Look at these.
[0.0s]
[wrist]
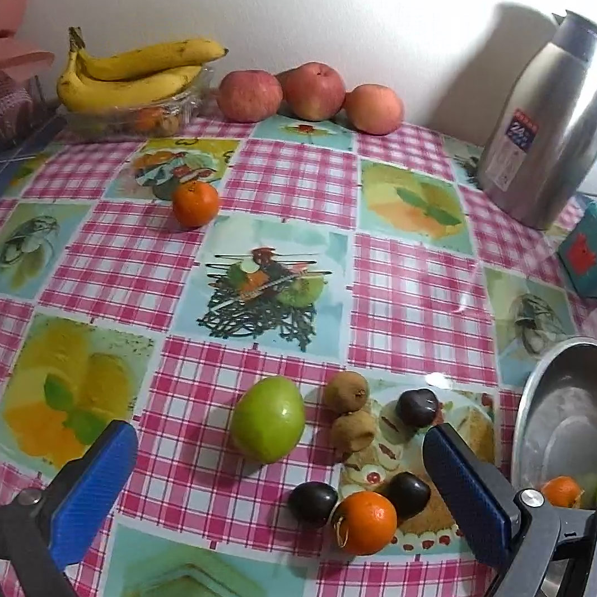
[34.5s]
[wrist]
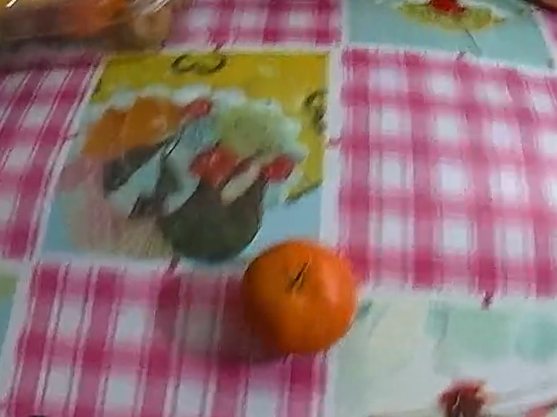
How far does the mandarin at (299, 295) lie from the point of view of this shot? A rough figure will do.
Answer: About 0.16 m
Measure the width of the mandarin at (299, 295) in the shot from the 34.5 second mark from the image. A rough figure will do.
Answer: About 0.04 m
